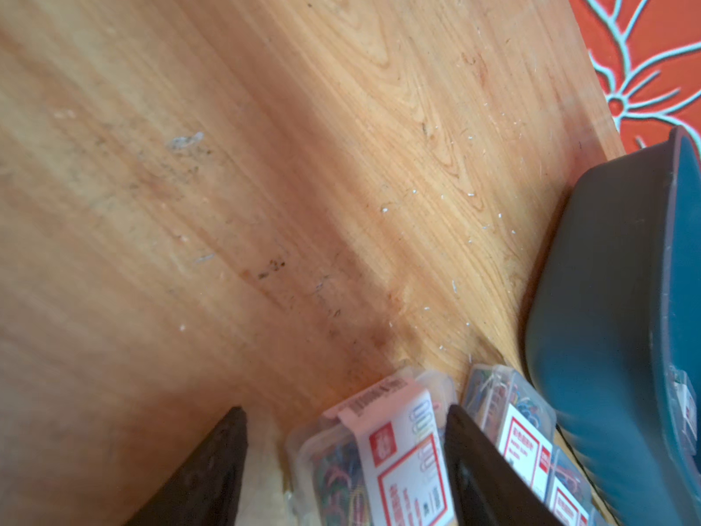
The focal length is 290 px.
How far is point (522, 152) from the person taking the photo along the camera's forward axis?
0.231 meters

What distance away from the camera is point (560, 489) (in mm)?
161

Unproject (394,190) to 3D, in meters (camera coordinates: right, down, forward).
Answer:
(0.023, -0.035, 0.149)

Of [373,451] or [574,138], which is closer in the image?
[373,451]

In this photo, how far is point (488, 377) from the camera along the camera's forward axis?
156 millimetres

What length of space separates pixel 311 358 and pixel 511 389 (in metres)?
0.100

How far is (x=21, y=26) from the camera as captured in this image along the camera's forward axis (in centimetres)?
7.6

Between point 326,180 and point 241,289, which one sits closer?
point 241,289

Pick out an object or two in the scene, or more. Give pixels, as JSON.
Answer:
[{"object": "clear plastic paper-clip box", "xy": [394, 459]}]

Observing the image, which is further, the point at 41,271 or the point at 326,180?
the point at 326,180

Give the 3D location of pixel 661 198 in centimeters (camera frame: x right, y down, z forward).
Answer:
(18.2, -3.6, 17.4)

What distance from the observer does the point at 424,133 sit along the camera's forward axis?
0.167 m

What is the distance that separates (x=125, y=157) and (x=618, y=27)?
1.696ft

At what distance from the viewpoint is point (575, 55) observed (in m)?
0.324

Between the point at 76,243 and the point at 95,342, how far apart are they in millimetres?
26

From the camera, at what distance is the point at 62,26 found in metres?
0.081

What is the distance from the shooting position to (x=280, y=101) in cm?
11.7

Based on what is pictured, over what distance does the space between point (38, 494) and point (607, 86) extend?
58.7cm
